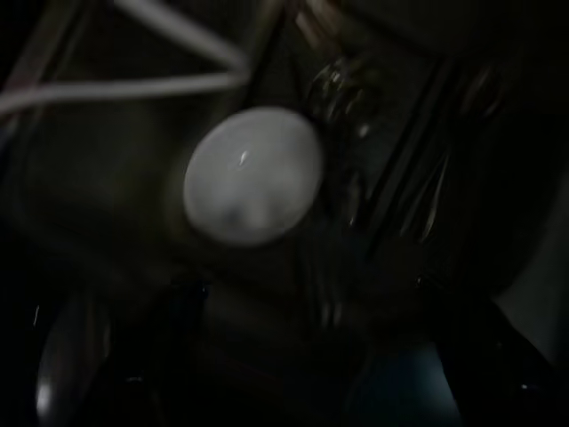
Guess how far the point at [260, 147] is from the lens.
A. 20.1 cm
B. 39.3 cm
B

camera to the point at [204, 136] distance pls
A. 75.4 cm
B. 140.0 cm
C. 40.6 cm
C

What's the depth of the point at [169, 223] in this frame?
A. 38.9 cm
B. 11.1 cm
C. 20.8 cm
A

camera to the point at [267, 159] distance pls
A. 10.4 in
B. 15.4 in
B

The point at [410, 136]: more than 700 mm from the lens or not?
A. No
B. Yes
A

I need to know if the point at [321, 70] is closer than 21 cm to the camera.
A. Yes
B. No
B

